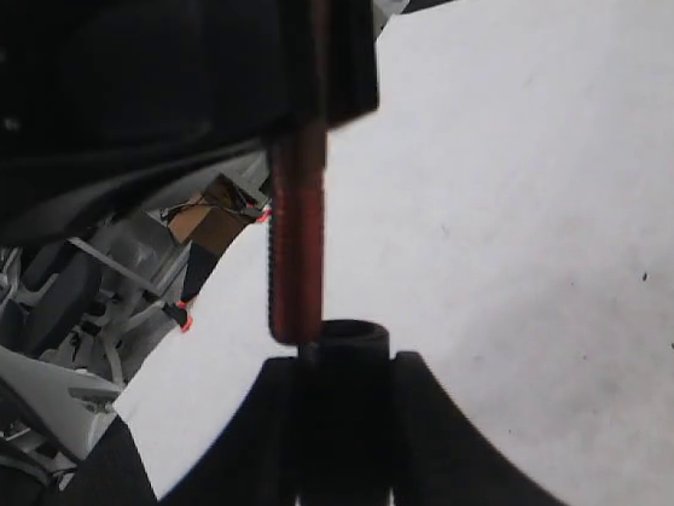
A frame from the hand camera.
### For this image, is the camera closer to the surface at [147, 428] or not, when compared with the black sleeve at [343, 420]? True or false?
False.

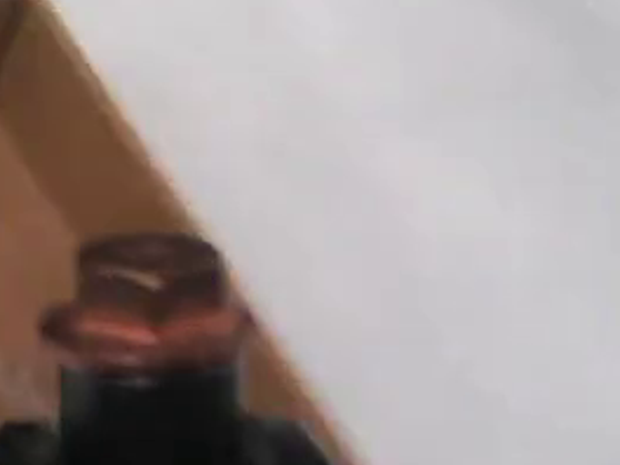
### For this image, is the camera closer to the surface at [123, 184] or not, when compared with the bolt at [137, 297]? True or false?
False.

